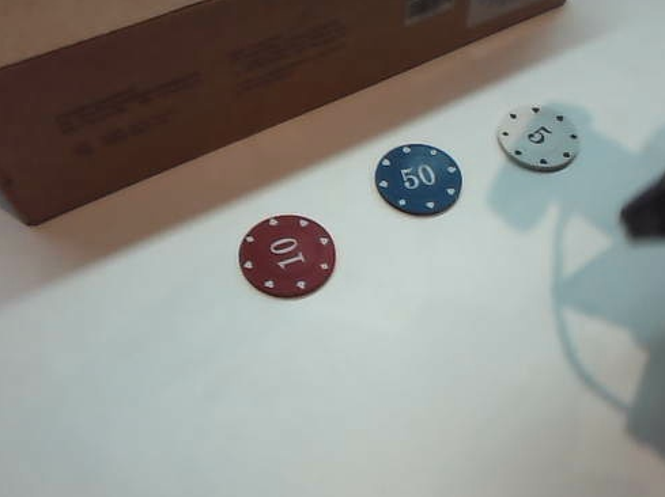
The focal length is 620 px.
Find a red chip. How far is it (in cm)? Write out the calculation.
Pixel: (287, 251)
Edges: (240, 255), (335, 255)
Size in the image = 335 − 240 = 95 px
Physical size ≈ 3.8 cm
Distance from the camera = focal length × physical size / size in the image = 620 × 3.8 / 95 = 24.8 cm
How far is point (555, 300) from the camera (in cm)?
25.3
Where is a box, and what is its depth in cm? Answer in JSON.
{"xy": [70, 124], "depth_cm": 22.7}
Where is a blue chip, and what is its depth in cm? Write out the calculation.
Pixel: (418, 178)
Edges: (379, 166), (459, 192)
Size in the image = √((459 − 379)² + (192 − 166)²) = 84 px
Physical size ≈ 3.8 cm
Distance from the camera = focal length × physical size / size in the image = 620 × 3.8 / 84 = 28.0 cm
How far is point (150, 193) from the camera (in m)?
0.26
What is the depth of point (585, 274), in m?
0.26
